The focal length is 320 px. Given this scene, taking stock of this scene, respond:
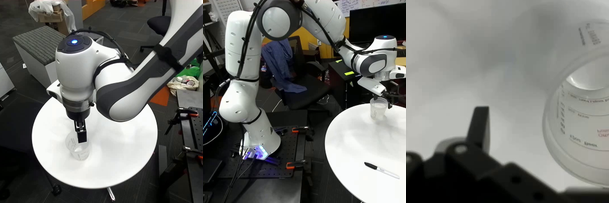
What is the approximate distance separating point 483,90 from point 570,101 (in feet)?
0.284

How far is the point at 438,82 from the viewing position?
1.014 feet

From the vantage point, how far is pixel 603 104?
0.276 meters

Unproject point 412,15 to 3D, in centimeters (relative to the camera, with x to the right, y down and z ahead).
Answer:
(-8.4, -7.6, 28.0)

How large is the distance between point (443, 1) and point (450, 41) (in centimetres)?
3.6

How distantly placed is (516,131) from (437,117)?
0.082 m

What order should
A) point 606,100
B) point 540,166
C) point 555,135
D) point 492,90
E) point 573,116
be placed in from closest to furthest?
point 555,135 → point 573,116 → point 606,100 → point 492,90 → point 540,166

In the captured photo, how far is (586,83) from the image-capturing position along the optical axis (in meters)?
0.296

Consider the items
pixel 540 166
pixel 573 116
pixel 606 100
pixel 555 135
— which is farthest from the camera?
pixel 540 166

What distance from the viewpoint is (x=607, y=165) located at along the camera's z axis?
0.214m

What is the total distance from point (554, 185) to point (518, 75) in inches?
5.55

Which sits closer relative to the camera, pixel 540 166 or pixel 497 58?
pixel 497 58

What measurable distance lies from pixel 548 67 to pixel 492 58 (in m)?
0.052

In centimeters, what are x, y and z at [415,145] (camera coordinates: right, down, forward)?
(-9.9, 4.7, 34.8)

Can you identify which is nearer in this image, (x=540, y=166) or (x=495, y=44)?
(x=495, y=44)

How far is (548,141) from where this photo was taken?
0.645 feet

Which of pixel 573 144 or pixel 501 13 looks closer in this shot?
pixel 573 144

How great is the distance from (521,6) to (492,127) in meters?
0.127

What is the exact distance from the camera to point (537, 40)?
28.0 centimetres

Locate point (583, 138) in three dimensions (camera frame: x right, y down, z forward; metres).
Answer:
(0.056, 0.027, 0.233)

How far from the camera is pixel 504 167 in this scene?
9.8 centimetres

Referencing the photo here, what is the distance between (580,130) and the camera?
0.787ft

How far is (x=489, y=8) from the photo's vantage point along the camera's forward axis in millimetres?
271
